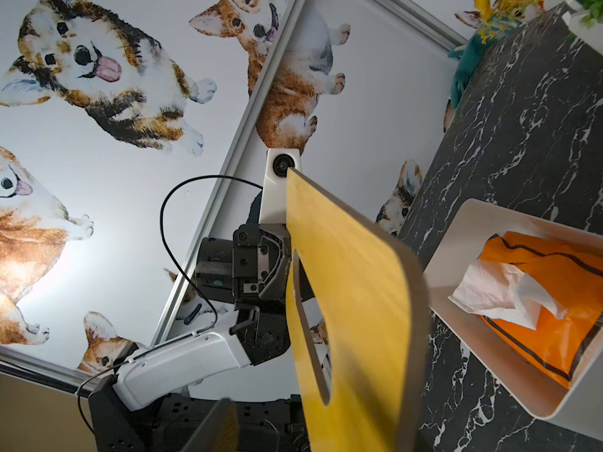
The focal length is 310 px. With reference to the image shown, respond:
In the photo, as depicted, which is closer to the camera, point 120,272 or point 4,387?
point 120,272

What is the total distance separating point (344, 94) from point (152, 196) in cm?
49.4

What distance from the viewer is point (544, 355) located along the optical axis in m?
0.242

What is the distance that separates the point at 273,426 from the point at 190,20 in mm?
751

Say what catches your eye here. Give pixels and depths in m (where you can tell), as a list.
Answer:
- white tissue box (599, 415): 0.209 m
- yellow wooden slotted lid (352, 320)

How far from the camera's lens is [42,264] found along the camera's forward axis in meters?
0.705

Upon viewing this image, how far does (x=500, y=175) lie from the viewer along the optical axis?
1.600 feet

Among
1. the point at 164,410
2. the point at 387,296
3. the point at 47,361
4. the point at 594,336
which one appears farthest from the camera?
the point at 47,361

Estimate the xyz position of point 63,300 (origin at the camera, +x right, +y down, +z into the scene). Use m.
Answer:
(-0.541, 0.159, 0.719)

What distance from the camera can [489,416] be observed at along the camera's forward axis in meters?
0.342

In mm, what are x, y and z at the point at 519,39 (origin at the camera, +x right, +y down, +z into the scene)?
(411, -326, 587)

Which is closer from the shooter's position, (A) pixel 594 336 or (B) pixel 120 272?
(A) pixel 594 336

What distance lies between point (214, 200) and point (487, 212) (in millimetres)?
542

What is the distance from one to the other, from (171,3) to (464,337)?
791 mm

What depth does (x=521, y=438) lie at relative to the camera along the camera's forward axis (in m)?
0.302

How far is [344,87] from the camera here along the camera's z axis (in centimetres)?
73.7

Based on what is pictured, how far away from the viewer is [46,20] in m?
0.656

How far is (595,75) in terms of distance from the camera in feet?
1.310
